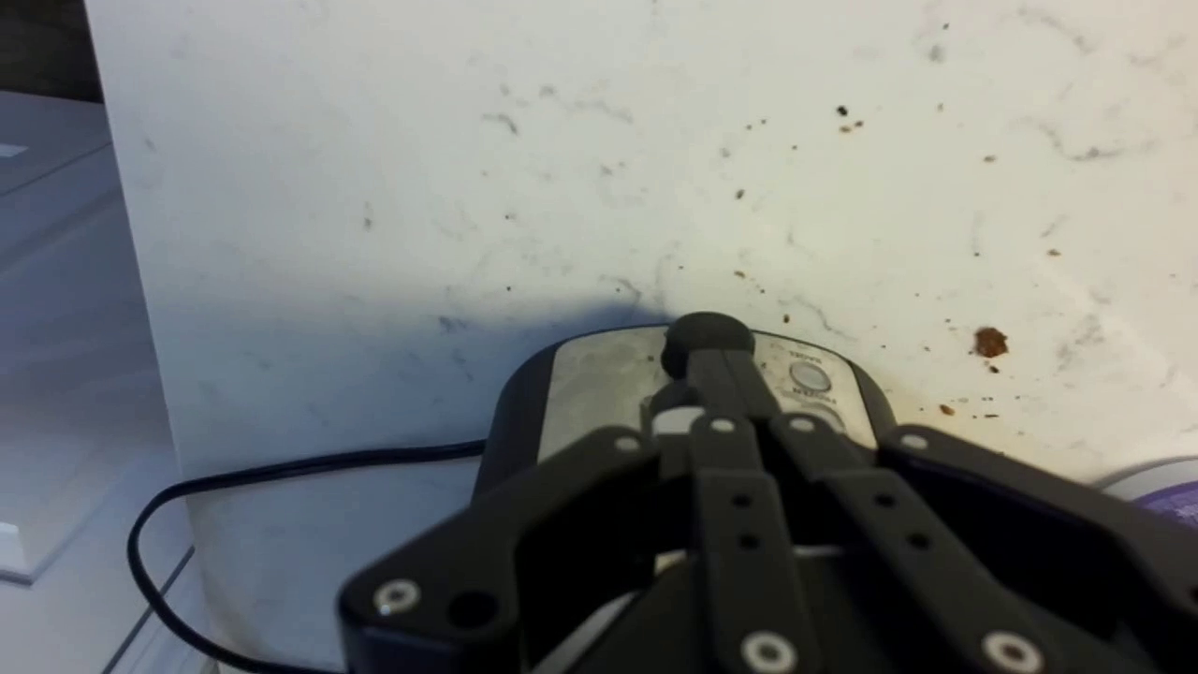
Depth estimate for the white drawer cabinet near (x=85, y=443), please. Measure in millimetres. Depth: 594 mm.
